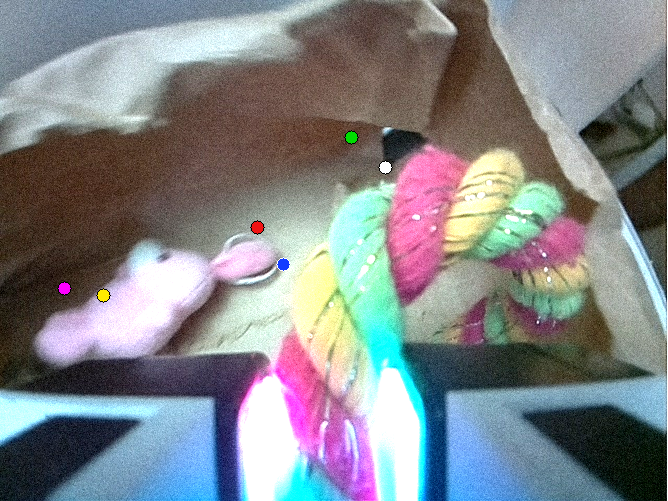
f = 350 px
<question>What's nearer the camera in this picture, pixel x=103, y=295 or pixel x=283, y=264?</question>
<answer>pixel x=103, y=295</answer>
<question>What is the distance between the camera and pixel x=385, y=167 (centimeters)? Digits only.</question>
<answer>22.0</answer>
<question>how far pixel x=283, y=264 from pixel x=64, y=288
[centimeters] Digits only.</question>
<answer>13.0</answer>
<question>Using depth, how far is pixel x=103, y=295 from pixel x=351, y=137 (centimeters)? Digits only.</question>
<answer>16.1</answer>
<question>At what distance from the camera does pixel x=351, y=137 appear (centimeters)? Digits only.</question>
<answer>21.2</answer>
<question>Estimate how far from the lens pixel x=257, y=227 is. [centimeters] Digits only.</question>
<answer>21.0</answer>
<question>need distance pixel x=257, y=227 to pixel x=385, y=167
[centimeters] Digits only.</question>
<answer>9.0</answer>
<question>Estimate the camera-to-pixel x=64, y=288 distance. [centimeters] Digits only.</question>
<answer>19.4</answer>
